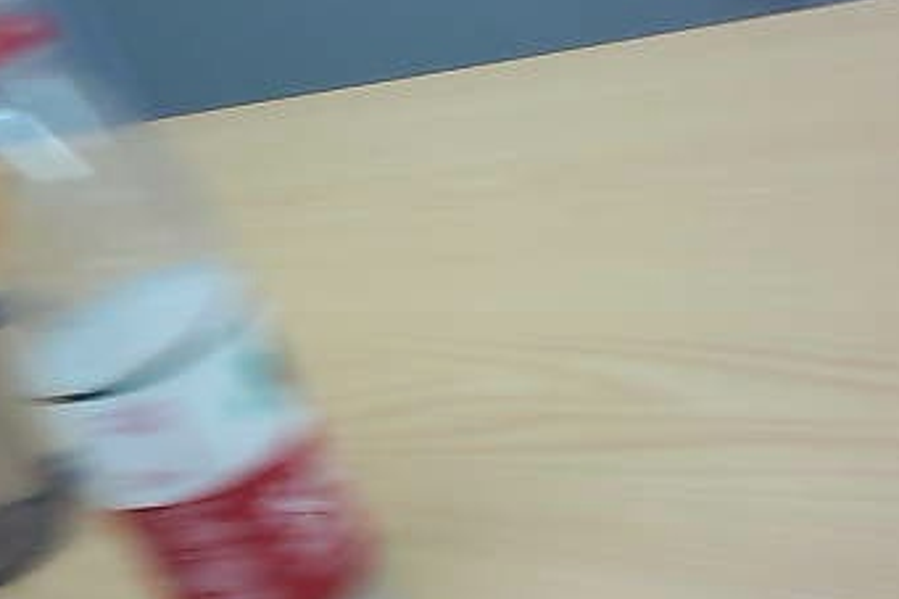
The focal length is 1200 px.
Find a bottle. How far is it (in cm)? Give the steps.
Location: (188, 420)
Endpoints: (44, 408), (255, 295)
Span in pixels = sqrt((255 - 44)^2 + (408 - 295)^2) = 239 px
Real span: about 6.5 cm
Depth = focal length * real span / span in pixels = 1200 * 6.5 / 239 = 32.6 cm
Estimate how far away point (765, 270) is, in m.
0.472
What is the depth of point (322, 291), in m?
0.617
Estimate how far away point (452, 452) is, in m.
0.449
